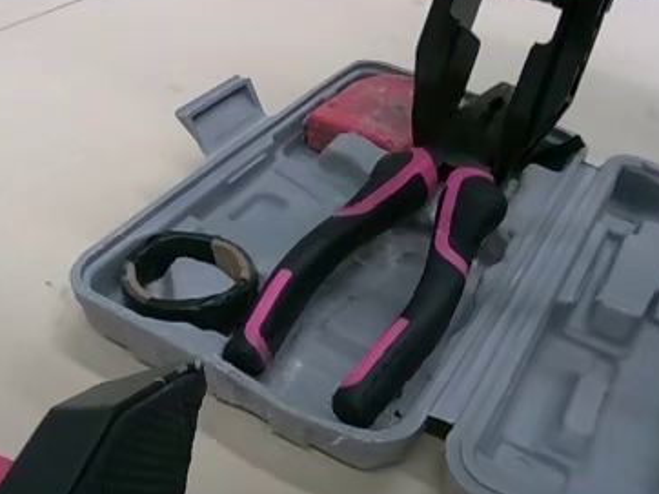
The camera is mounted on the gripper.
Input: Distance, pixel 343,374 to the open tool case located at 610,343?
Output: 9.2 cm
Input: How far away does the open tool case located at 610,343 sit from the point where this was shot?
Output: 23.3 cm
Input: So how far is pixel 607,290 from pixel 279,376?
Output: 11.9 cm
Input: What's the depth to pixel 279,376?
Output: 21.7 cm
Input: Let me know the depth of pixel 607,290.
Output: 24.6 cm
